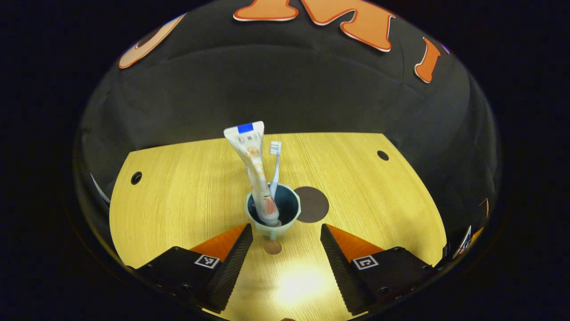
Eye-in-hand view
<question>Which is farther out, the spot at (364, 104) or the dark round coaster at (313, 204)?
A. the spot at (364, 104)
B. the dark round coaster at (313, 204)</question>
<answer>A</answer>
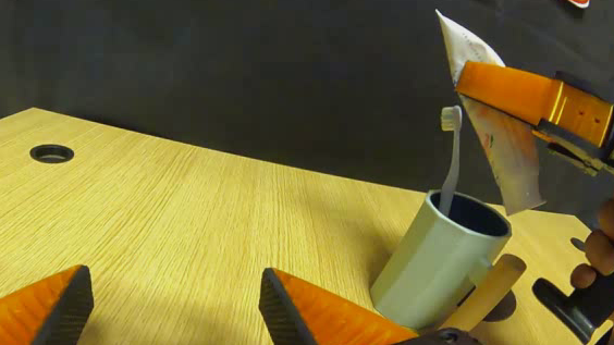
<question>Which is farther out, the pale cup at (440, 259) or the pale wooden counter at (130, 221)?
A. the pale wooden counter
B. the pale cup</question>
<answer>A</answer>
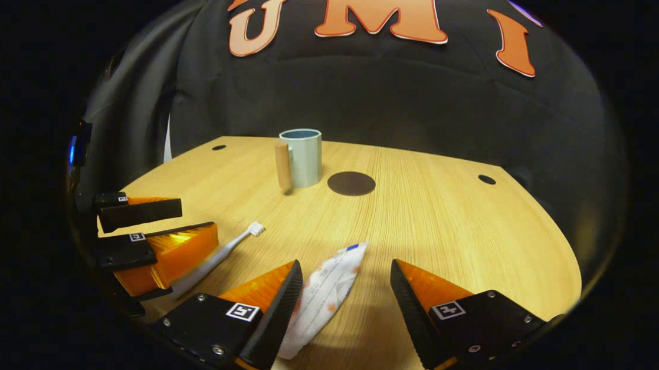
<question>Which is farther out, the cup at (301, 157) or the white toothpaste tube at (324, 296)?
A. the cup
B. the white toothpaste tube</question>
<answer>A</answer>
